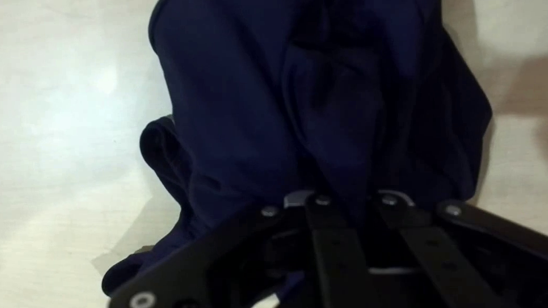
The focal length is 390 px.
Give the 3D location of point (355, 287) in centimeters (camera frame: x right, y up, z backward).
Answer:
(1.7, -2.8, -8.1)

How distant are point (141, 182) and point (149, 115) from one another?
59 millimetres

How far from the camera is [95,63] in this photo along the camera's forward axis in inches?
11.77

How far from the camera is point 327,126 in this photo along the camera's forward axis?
13.4cm

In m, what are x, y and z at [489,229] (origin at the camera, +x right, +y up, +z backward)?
(0.061, -0.022, -0.112)

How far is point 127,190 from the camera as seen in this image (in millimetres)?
327

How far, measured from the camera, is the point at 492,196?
29.8 cm

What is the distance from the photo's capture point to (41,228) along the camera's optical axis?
0.344 meters

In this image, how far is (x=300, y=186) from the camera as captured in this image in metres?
0.143

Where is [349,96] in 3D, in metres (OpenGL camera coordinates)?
(0.027, 0.021, -0.141)

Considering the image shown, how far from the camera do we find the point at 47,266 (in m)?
0.354

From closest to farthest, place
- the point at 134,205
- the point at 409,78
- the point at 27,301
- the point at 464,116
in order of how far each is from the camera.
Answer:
the point at 409,78 < the point at 464,116 < the point at 134,205 < the point at 27,301

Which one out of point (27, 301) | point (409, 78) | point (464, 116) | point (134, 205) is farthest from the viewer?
point (27, 301)

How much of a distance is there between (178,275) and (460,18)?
0.851ft

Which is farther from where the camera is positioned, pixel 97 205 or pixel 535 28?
pixel 97 205

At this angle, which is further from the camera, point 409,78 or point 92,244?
point 92,244

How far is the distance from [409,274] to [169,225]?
0.269 metres

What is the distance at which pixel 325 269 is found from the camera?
0.088 m

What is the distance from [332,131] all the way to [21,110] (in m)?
0.293

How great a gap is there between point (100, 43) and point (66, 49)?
0.028m

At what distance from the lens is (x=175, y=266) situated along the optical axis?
95mm

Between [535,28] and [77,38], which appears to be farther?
[77,38]

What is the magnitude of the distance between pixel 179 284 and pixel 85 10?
0.271 m
